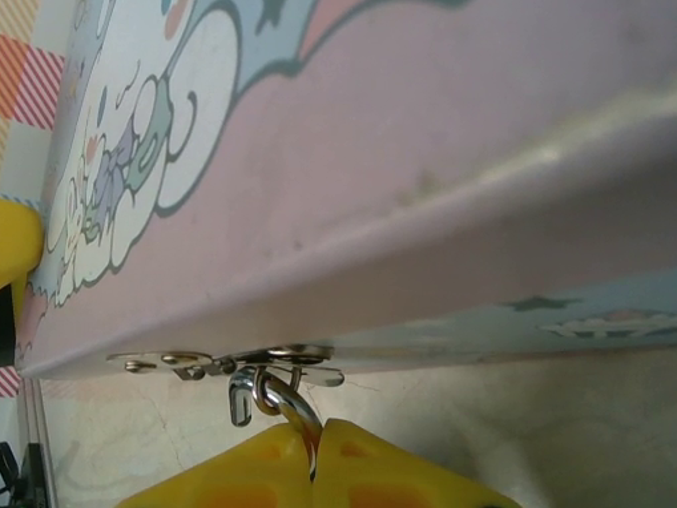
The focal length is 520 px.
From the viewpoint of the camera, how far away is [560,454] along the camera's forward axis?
92 millimetres

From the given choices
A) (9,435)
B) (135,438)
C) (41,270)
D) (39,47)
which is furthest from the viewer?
(9,435)

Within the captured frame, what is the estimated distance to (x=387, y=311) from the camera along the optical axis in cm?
4.2

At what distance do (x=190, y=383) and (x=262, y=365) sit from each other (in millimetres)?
139

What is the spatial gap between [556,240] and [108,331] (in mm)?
53

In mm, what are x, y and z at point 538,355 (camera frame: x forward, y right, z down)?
(93, 35, 18)

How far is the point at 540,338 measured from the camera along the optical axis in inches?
2.74

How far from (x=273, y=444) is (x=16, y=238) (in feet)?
0.286

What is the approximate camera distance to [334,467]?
0.074 m

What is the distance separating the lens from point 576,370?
92 mm

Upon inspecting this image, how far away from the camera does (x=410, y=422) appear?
12.0 centimetres

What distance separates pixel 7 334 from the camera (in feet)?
0.638

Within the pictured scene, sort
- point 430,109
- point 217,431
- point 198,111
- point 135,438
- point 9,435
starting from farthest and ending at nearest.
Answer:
point 9,435
point 135,438
point 217,431
point 198,111
point 430,109

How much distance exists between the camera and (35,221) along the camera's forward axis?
0.127m

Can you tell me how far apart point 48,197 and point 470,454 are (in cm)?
12.1

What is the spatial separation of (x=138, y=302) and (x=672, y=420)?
0.077 m

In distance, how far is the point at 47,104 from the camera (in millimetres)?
589

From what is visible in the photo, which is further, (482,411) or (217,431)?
(217,431)

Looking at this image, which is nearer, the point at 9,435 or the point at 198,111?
the point at 198,111

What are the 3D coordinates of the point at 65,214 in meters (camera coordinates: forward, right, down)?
(0.106, -0.057, -0.008)

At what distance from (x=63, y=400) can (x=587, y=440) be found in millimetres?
435

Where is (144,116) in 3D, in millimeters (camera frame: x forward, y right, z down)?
(66, -25, -18)
